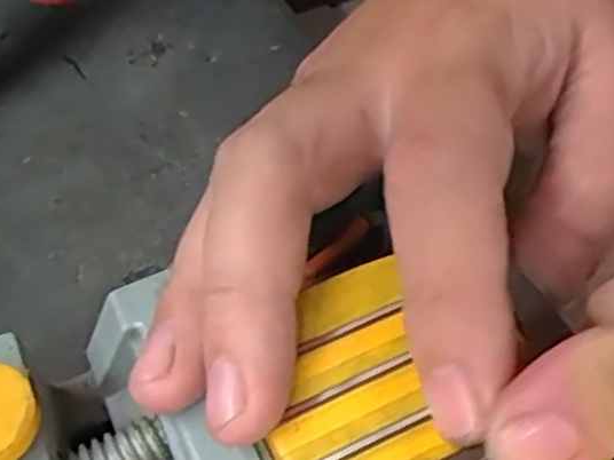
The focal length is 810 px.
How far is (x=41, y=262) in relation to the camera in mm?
253

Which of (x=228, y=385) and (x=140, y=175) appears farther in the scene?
(x=140, y=175)

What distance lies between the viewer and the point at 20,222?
10.32 inches

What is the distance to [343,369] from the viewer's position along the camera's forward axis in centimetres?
16.6

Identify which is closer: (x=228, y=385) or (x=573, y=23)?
(x=228, y=385)

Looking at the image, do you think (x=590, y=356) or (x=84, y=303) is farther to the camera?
(x=84, y=303)

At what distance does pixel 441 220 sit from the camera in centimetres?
15.4

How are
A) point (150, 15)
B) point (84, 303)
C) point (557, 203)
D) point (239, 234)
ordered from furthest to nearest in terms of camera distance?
point (150, 15)
point (84, 303)
point (557, 203)
point (239, 234)

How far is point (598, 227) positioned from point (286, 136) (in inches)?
3.01

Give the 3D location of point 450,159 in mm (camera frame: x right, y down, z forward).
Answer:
(27, -13, 156)

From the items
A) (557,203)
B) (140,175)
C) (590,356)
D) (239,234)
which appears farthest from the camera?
(140,175)

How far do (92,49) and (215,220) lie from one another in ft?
0.557

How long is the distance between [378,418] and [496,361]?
2.7cm

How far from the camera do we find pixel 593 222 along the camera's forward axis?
0.190 m

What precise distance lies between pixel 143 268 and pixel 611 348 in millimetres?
154

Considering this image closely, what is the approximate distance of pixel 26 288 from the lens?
24.7 centimetres

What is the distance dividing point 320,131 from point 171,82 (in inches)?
5.47

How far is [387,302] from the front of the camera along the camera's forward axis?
0.174 m

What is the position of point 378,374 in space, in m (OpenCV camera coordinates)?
(0.014, 0.029, 0.165)

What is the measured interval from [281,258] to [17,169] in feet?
0.491

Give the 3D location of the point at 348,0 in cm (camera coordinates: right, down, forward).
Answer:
(4.7, -25.7, 91.3)

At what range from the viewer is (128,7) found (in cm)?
32.2

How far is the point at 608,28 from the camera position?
20.3 centimetres
